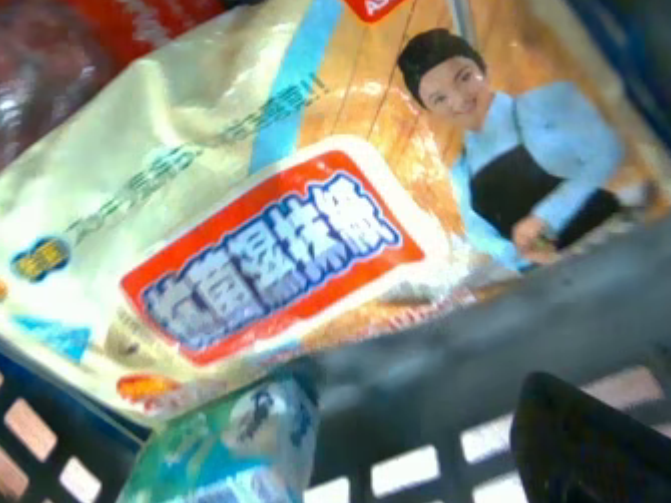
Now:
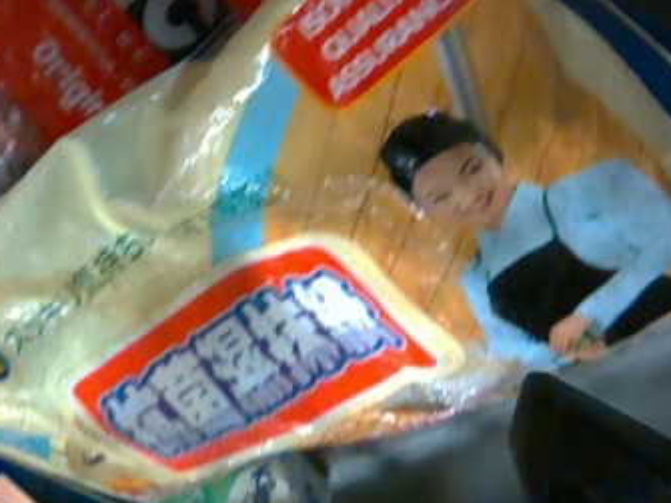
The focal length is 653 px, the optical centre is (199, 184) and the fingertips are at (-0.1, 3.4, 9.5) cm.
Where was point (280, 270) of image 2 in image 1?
[306, 175]
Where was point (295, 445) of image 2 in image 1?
[304, 339]
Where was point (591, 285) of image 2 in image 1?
[546, 189]
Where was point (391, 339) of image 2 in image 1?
[390, 238]
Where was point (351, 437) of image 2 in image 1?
[350, 332]
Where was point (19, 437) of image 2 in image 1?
[62, 331]
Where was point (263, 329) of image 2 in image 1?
[285, 231]
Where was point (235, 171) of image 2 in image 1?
[285, 75]
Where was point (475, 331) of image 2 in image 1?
[457, 225]
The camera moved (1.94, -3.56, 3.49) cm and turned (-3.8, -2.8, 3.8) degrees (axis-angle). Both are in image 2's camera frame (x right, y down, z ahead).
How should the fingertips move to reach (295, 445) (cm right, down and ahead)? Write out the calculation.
Same point in image 1: (304, 339)
Lens distortion: small
With the camera's turn undone = (304, 339) rotated by (3.8, 2.8, -3.8) degrees = (344, 287)
Parallax in y = 287 - 445 = -158 px
Pixels from centre = 287 - 184 = 103 px
Depth = (focal length * move down - pixels from centre * move ahead) / parallax = (653 * (-3.56) - 103 * 3.49) / (-158) = (-2324.68 - 359.47) / (-158) = -2684.15 / (-158) = 17.0 cm
Right of the camera = (x - centre x) * depth / focal length = (295 - 199) * 17.0 / 653 = 2.5 cm
Down from the camera = (y - centre y) * depth / focal length = (445 - 184) * 17.0 / 653 = 6.8 cm
Offset = (right, down, depth) - fingertips = (2.5, 6.8, 17.0) - (-0.1, 3.4, 9.5) = (2.6, 3.4, 7.5) cm
Between the fingers? no
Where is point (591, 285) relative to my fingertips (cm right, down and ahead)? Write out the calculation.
Same point in image 1: (546, 189)
Lens distortion: small
With the camera's turn undone = (546, 189) rotated by (3.8, 2.8, -3.8) degrees = (587, 120)
Parallax in y = 120 - 285 = -165 px
Pixels from centre = 120 - 184 = -64 px
Depth = (focal length * move down - pixels from centre * move ahead) / parallax = (653 * (-3.56) - (-64) * 3.49) / (-165) = (-2324.68 - (-223.36)) / (-165) = -2101.32 / (-165) = 12.7 cm
Right of the camera = (x - centre x) * depth / focal length = (591 - 199) * 12.7 / 653 = 7.6 cm
Down from the camera = (y - centre y) * depth / focal length = (285 - 184) * 12.7 / 653 = 2.0 cm
Offset = (right, down, depth) - fingertips = (7.6, 2.0, 12.7) - (-0.1, 3.4, 9.5) = (7.7, -1.4, 3.2) cm
Between the fingers? no
